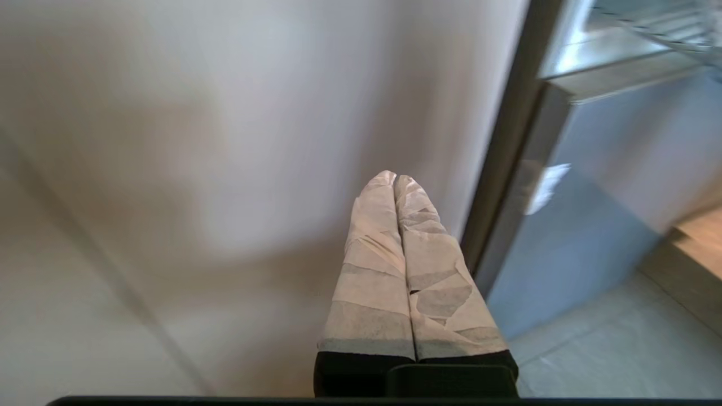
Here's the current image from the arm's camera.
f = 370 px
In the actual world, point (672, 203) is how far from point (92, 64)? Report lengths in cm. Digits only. 106.3
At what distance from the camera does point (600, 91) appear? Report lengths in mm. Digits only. 451
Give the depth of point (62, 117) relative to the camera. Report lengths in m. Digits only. 0.307
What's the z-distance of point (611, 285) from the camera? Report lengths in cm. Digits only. 111.5
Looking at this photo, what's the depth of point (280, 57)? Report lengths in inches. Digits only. 13.6
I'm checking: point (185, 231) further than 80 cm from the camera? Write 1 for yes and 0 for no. 0
